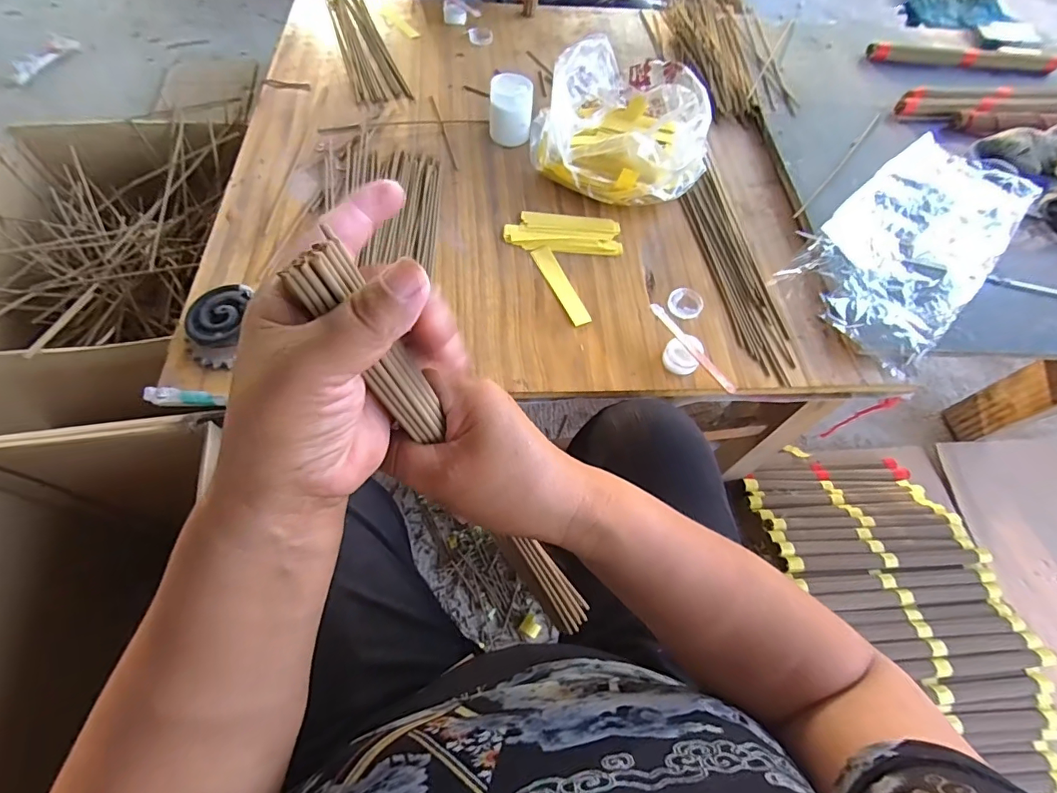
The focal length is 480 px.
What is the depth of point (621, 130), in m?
0.581
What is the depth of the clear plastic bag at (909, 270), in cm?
58.9
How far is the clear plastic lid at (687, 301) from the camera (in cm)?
53.6
